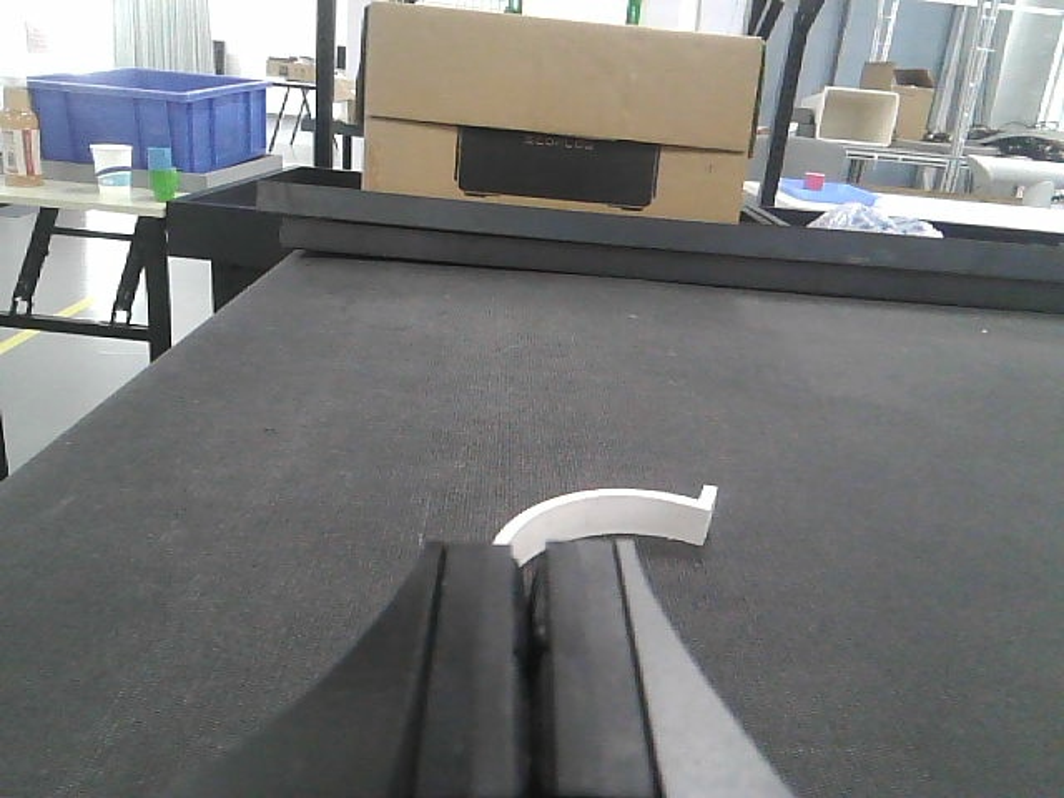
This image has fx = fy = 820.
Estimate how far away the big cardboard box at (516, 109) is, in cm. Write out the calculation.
True span ≈ 45.7 cm
Endpoints: (365, 95), (752, 131)
Apparent span = √((752 - 365)² + (131 - 95)²) = 389 px
Depth = focal length · true span / apparent span = 820 · 45.7 / 389 = 96.3 cm
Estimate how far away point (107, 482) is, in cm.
45.0
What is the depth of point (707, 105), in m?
0.96
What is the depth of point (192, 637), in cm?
33.6
